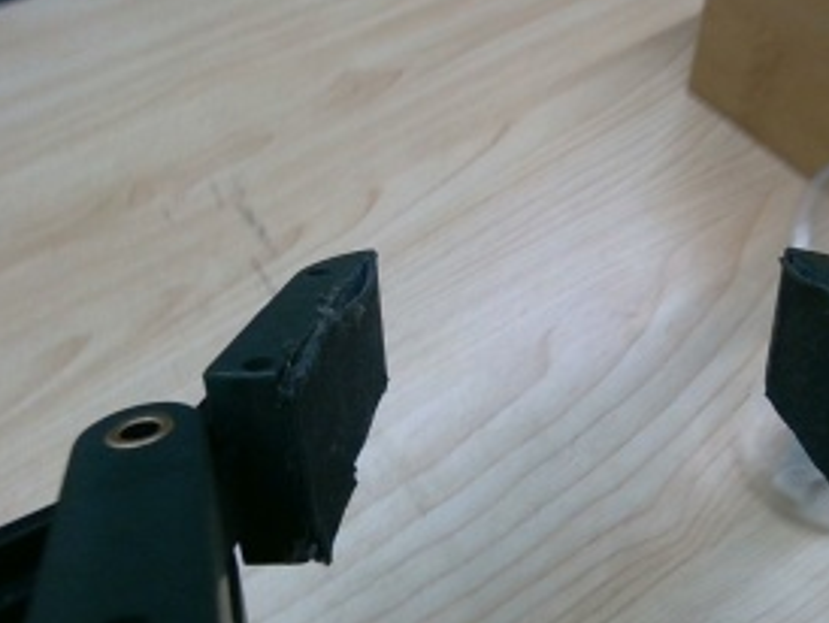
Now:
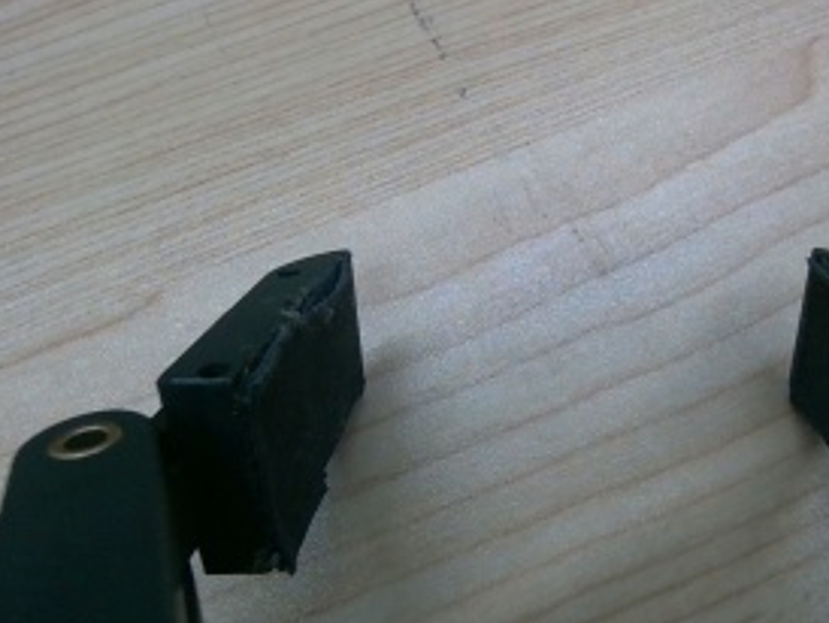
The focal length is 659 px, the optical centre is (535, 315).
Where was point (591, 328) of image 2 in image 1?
[419, 548]
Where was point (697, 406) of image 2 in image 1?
[481, 588]
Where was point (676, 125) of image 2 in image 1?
[467, 403]
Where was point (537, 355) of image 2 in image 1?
[389, 570]
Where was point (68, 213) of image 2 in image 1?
hidden
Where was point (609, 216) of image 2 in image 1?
[428, 472]
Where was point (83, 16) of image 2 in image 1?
[97, 381]
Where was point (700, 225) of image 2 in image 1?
[482, 470]
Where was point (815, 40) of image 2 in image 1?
[553, 328]
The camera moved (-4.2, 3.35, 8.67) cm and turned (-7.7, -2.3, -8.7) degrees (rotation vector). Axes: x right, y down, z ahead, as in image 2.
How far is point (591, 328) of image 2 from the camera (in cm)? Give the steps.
Same point in image 1: (419, 548)
Lens distortion: small
Without the rotation = (419, 548) rotated by (7.7, 2.3, 8.7) degrees = (424, 434)
Parallax in x = 424 - 591 = -167 px
Pixels from centre = 424 - 535 = -111 px
Depth = (focal length * move right - pixels from centre * move ahead) / parallax = (659 * (-4.2) - (-111) * 8.67) / (-167) = (-2767.8 - (-962.37)) / (-167) = -1805.43 / (-167) = 10.8 cm
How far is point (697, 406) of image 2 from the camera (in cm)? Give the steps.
Same point in image 1: (481, 588)
Lens distortion: small
Without the rotation = (481, 588) rotated by (7.7, 2.3, 8.7) degrees = (477, 480)
Parallax in x = 477 - 697 = -220 px
Pixels from centre = 477 - 535 = -58 px
Depth = (focal length * move right - pixels from centre * move ahead) / parallax = (659 * (-4.2) - (-58) * 8.67) / (-220) = (-2767.8 - (-502.86)) / (-220) = -2264.94 / (-220) = 10.3 cm
